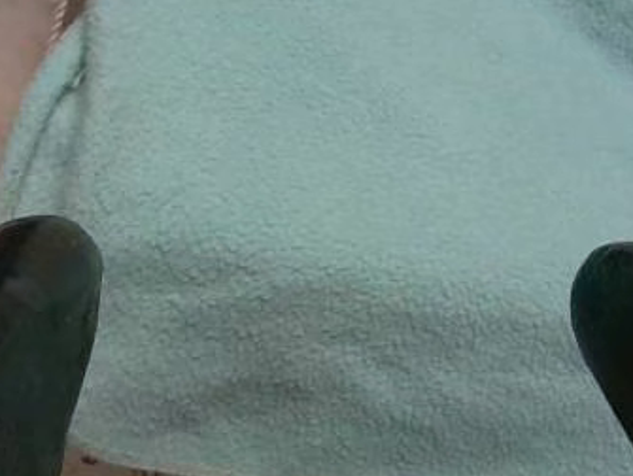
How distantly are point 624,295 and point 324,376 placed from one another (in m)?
0.13

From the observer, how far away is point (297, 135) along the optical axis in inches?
8.76

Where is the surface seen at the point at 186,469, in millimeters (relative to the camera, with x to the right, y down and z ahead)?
(-37, 67, 225)

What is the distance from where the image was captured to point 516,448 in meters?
0.23

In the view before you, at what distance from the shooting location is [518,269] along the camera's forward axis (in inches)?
8.81

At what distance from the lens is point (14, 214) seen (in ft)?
0.67

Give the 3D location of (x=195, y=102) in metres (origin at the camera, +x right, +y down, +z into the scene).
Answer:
(-0.034, -0.038, 0.216)

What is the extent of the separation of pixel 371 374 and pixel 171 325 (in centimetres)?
5.7

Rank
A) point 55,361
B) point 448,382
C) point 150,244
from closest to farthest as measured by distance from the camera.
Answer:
point 55,361
point 150,244
point 448,382

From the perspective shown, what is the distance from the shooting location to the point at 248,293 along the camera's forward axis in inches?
8.05

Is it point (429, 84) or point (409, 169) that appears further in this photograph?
point (429, 84)

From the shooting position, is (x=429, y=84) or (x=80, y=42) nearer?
(x=80, y=42)

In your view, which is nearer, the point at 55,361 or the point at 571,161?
the point at 55,361

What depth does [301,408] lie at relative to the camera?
0.22 m

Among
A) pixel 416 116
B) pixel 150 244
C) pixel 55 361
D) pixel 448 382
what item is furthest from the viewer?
pixel 416 116

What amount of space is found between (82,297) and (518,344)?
155 mm

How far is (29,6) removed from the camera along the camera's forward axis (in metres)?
0.82

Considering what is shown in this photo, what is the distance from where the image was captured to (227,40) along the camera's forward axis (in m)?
0.23

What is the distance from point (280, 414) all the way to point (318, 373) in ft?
0.06

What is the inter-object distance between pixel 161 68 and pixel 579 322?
14.9 centimetres

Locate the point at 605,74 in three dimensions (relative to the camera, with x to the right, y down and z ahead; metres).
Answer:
(0.106, -0.059, 0.282)

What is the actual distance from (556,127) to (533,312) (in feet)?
0.23

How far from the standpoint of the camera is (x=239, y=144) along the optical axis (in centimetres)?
21.4
